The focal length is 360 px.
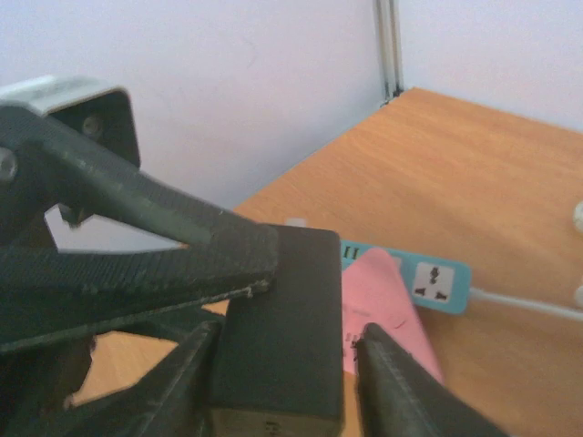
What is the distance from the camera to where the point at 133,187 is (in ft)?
0.28

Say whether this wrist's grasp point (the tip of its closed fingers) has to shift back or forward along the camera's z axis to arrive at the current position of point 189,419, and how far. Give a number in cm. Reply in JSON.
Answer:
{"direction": "back", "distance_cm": 2.3}

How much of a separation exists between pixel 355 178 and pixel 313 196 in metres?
0.07

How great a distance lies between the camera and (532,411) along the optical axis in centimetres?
27.9

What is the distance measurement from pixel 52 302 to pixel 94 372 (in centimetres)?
43.9

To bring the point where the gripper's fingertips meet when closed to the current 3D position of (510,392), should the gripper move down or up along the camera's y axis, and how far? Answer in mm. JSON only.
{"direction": "down", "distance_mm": 112}

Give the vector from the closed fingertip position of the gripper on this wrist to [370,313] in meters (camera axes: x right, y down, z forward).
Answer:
(0.072, 0.053, 0.224)

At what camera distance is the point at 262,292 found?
0.267ft

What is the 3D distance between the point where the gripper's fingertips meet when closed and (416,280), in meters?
0.28

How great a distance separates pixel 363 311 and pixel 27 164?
28.9 centimetres

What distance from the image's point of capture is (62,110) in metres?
0.12

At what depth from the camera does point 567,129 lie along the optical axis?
0.48 meters

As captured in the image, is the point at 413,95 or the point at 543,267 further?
the point at 413,95

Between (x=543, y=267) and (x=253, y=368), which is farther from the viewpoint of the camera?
(x=543, y=267)

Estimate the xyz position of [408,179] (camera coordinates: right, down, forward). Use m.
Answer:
(0.166, -0.050, 0.496)

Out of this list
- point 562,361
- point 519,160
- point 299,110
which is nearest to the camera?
point 562,361

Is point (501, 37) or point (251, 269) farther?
point (501, 37)

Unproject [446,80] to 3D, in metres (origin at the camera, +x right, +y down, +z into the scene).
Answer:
(0.267, -0.229, 0.601)

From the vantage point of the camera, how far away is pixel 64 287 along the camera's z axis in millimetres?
60

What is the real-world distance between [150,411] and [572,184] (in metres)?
0.51

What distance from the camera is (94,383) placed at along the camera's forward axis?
1.336 ft

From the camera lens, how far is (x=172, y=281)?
0.07 meters

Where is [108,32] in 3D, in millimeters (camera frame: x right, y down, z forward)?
(-208, -212, 409)

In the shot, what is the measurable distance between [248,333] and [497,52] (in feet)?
1.91

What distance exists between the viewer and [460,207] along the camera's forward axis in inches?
17.24

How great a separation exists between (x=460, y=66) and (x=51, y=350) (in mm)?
636

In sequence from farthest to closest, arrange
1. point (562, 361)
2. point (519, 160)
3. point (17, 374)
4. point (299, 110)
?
point (299, 110)
point (519, 160)
point (562, 361)
point (17, 374)
